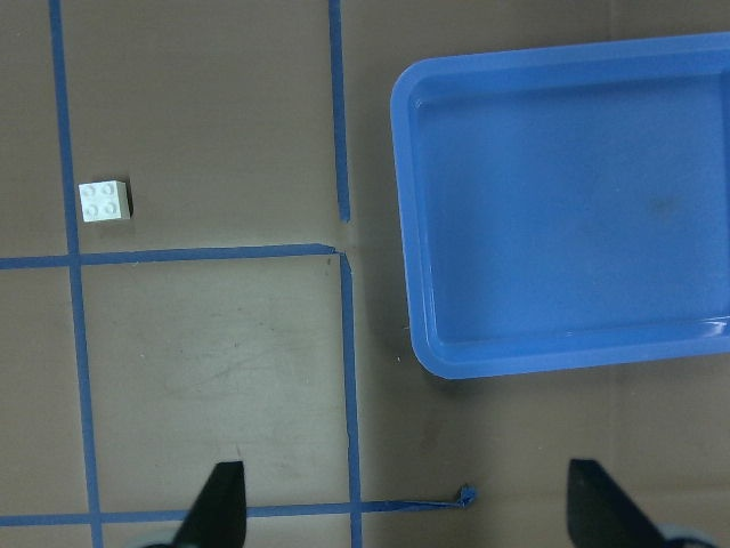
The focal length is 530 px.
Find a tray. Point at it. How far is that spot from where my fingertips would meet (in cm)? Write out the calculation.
Where the fingertips would meet: pixel (408, 466), depth ~ 16.0 cm
Tray: pixel (561, 171), depth ~ 46.6 cm
Forward = object depth - fingertip depth = 46.6 - 16.0 = 30.6 cm
Right of the fingertips ~ 15.8 cm
Down from the fingertips ~ -14.9 cm
Straight-line distance = sqrt(forward**2 + right**2 + down**2) = sqrt(30.6**2 + 15.8**2 + (-14.9)**2) = 37.5 cm
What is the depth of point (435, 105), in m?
0.461
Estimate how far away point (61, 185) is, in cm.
46.6
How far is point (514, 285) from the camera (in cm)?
47.4
